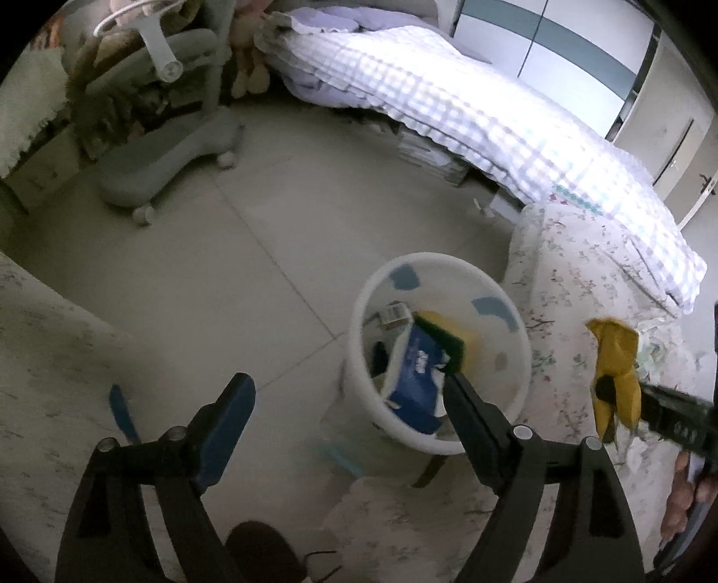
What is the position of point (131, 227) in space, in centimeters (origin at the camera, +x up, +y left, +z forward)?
(19.3, 56.7, 52.2)

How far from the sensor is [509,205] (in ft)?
2.286

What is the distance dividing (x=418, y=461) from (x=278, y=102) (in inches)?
51.50

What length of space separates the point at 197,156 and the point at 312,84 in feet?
1.429

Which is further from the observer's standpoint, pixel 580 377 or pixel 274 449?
pixel 274 449

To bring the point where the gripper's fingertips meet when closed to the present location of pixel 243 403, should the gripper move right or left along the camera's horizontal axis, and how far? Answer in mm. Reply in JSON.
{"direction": "left", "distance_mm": 40}

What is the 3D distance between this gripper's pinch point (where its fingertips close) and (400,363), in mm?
90

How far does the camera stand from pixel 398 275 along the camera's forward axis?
0.232m

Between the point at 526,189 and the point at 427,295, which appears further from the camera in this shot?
the point at 526,189

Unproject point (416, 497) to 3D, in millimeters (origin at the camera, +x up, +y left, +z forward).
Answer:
(-216, -72, 246)

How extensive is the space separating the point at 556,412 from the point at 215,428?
238 mm

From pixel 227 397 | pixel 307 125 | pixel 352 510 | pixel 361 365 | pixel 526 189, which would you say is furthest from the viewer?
pixel 307 125

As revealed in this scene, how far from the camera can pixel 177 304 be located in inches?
17.92

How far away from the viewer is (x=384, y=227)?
24.63 inches

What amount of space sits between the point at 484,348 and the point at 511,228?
0.649 metres

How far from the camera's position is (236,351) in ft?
1.428

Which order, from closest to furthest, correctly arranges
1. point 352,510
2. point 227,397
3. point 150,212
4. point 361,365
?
point 227,397
point 361,365
point 352,510
point 150,212

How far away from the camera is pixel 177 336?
1.403 feet

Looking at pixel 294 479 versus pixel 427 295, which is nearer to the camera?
pixel 427 295

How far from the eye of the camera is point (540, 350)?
202mm

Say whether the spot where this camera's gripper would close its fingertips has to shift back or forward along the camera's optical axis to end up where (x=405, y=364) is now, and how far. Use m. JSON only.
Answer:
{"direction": "forward", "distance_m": 0.080}

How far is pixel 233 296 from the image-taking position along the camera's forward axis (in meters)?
0.483

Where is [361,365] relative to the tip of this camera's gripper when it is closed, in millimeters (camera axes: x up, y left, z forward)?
(-6, -6, 45)

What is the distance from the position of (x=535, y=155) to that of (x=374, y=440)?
53.8cm

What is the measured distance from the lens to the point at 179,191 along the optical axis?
0.601 m

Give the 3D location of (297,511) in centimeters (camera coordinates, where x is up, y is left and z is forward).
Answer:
(-31.6, 8.2, 32.3)

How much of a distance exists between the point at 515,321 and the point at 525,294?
79 mm
